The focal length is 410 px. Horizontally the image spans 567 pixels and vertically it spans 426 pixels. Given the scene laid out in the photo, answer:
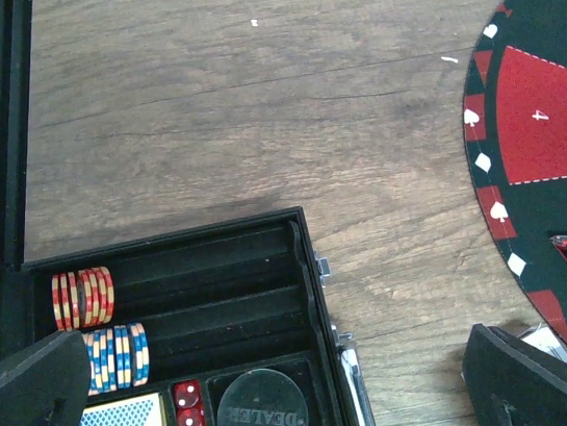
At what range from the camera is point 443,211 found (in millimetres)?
324

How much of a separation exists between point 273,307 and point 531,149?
24.7cm

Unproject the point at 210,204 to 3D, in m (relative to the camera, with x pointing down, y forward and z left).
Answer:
(-0.007, 0.329, 0.059)

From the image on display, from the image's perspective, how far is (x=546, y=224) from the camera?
12.48 inches

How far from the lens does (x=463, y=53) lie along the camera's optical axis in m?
0.366

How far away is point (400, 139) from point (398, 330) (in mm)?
155

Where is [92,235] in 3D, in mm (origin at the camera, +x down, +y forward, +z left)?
(18, 323, 154)

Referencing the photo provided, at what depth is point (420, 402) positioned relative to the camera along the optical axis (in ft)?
0.935

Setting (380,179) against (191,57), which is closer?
(380,179)

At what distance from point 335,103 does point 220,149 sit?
108mm

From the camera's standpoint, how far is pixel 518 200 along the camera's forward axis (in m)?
0.323

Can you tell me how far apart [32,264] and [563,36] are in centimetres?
47.9

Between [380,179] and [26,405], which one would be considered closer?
[26,405]

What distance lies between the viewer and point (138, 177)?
337mm

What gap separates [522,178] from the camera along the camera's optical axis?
0.328m

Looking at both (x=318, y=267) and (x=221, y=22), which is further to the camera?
(x=221, y=22)

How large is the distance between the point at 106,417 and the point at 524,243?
321mm

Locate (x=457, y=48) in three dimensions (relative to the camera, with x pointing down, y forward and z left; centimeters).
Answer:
(-15.0, 36.9, -15.8)

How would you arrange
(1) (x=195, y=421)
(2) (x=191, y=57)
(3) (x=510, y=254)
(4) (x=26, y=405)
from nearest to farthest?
(4) (x=26, y=405) < (1) (x=195, y=421) < (3) (x=510, y=254) < (2) (x=191, y=57)

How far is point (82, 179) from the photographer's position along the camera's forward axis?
337 mm

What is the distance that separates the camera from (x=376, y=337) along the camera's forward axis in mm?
298

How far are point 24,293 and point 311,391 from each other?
0.207m

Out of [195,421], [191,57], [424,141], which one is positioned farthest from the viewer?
[191,57]
